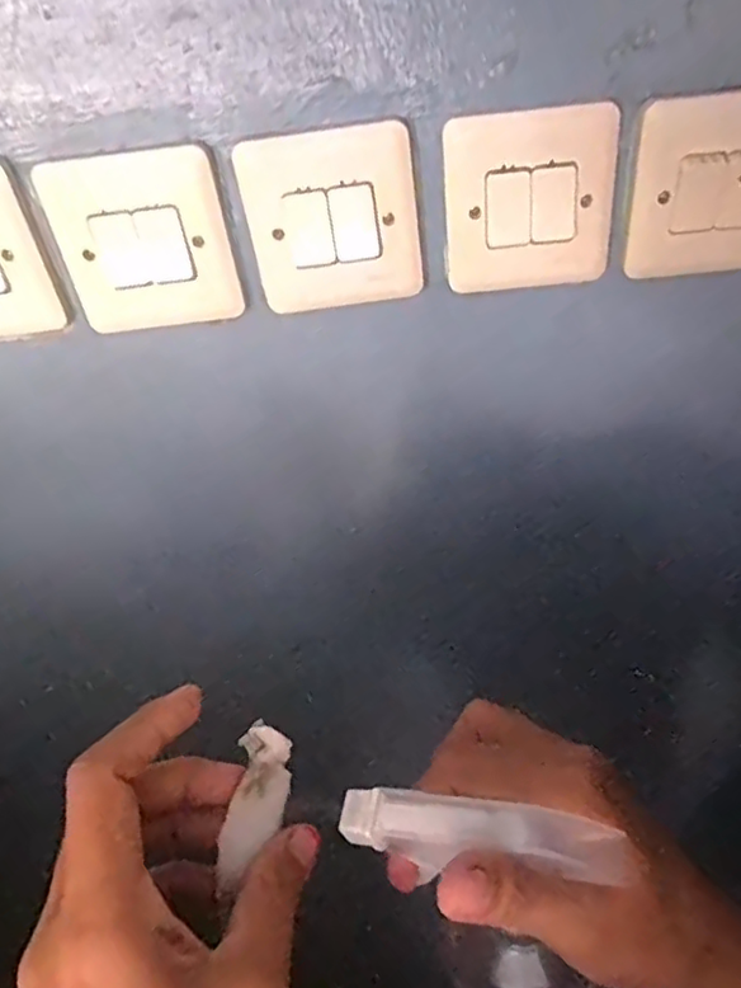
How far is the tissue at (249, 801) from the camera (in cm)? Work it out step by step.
Edges: (267, 724), (226, 904)
Physical size ≈ 6.2 cm
Size in the image = √((267 − 226)² + (904 − 724)²) = 185 px
Focal length ≈ 720 px
Distance from the camera = focal length × physical size ÷ size in the image = 720 × 6.2 ÷ 185 = 24.1 cm
